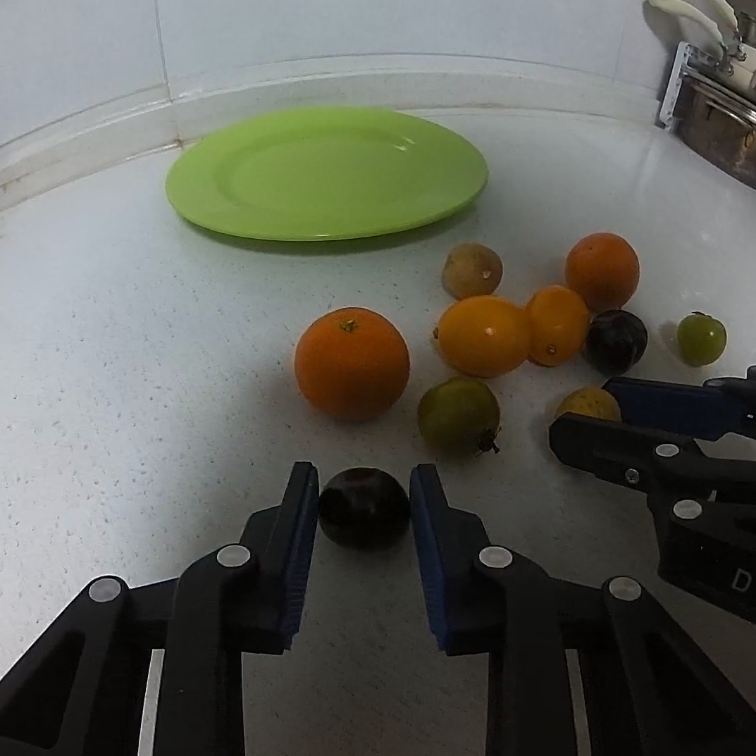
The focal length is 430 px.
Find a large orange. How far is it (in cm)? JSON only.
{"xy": [351, 356], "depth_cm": 14.0}
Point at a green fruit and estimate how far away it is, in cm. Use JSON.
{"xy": [460, 414], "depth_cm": 13.6}
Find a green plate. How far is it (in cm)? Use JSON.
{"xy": [307, 172], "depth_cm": 28.2}
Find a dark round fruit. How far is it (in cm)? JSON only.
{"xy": [362, 506], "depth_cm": 11.7}
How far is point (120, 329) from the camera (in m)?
0.190
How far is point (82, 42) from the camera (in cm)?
24.0
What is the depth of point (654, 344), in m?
0.191
